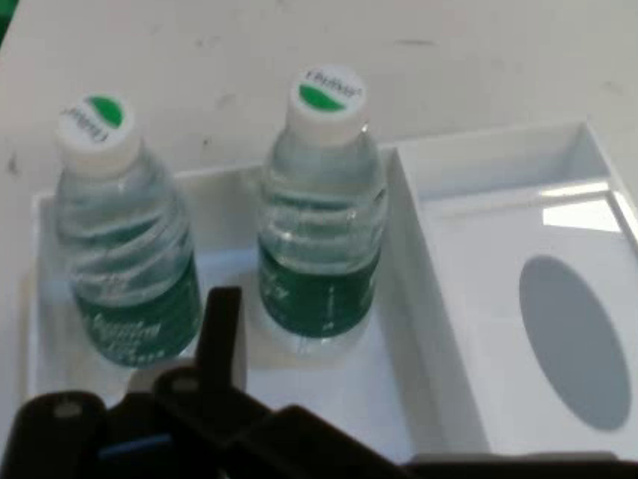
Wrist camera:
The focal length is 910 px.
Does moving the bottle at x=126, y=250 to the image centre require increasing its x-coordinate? yes
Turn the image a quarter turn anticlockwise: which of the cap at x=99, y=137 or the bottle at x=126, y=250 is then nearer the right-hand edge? the bottle
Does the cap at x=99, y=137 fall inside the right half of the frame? no
